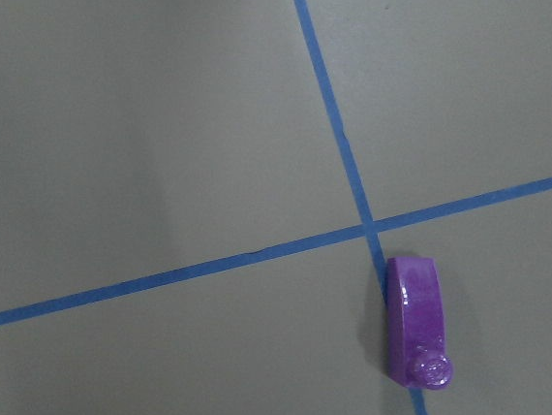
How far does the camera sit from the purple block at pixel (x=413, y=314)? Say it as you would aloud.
Thirty-three centimetres
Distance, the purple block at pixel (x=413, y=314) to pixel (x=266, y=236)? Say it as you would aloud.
Thirteen centimetres
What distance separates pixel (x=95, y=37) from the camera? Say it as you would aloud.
Thirty-nine centimetres
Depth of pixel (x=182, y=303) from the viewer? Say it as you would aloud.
Thirty-six centimetres
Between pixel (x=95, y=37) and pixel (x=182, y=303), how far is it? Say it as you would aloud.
Twenty-four centimetres
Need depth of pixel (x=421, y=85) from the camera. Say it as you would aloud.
Forty centimetres
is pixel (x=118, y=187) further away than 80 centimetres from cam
No
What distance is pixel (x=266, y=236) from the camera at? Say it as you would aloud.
Thirty-seven centimetres
